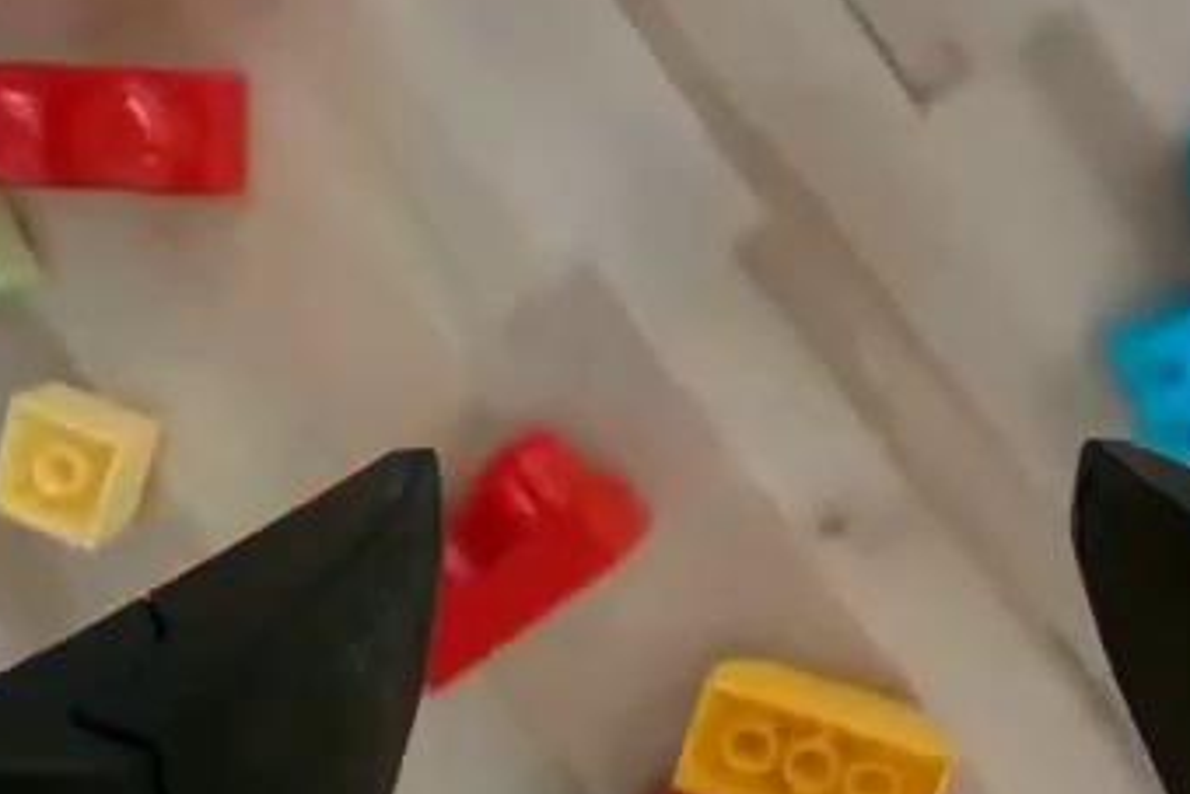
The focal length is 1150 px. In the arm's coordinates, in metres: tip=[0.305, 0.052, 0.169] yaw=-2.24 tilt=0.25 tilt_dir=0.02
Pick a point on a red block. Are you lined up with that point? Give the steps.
Red block: at (71, 127)
Where the gripper would land: (838, 272)
Error right in the image ≈ -0.175 m
Error up in the image ≈ 0.036 m
Image right, in the arm's axes = (cos(yaw), sin(yaw)) = (cos(-2.24), sin(-2.24)) = (-0.620, -0.784)
Image up, in the arm's axes = (-sin(yaw), cos(yaw)) = (0.784, -0.620)
Move = error right × image right + error up × image up = -0.175 × (-0.620, -0.784) + 0.036 × (0.784, -0.620) = (0.137, 0.115) m
New position = tip + move = (0.305, 0.052) + (0.137, 0.115) = (0.442, 0.167) m
Distance to move = √(0.137² + 0.115²) = 0.179 m
Lined up (within 0.02 m)? 0.179 ≥ 0.02, so no
